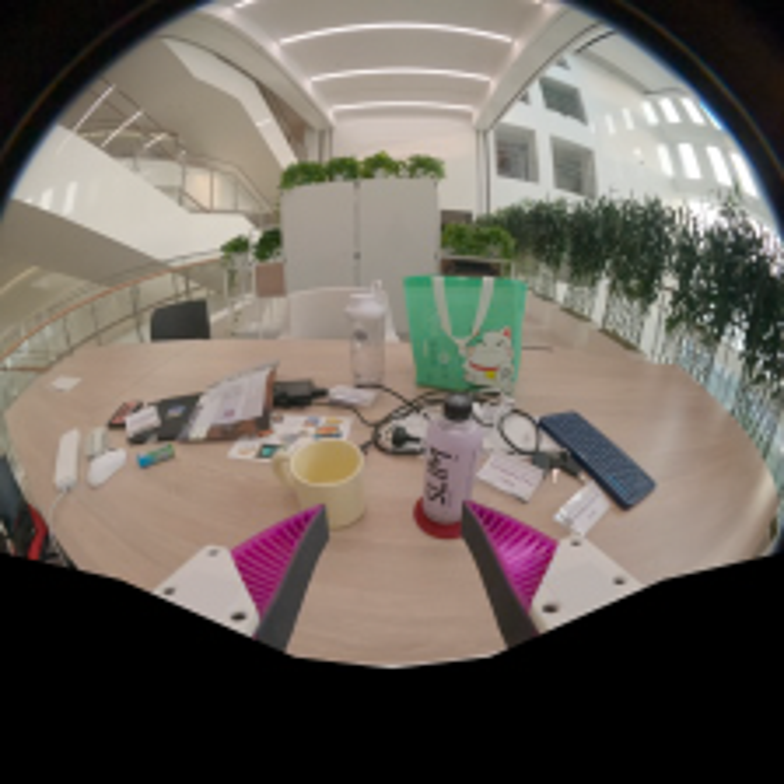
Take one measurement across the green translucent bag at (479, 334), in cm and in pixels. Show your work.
True size ~ 23.9 cm
Opposite edges: (412, 331), (520, 336)
Size in pixels = sqrt((520 - 412)**2 + (336 - 331)**2) = 108 px
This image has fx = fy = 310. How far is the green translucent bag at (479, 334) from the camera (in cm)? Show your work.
Depth = focal length * true size / size in pixels = 310 * 23.9 / 108 = 68.6 cm
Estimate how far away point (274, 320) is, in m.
3.783
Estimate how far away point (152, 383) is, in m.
0.740
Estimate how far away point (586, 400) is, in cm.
67.0
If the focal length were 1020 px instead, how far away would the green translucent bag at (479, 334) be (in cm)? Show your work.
Depth = focal length * true size / size in pixels = 1020 * 23.9 / 108 = 225.7 cm
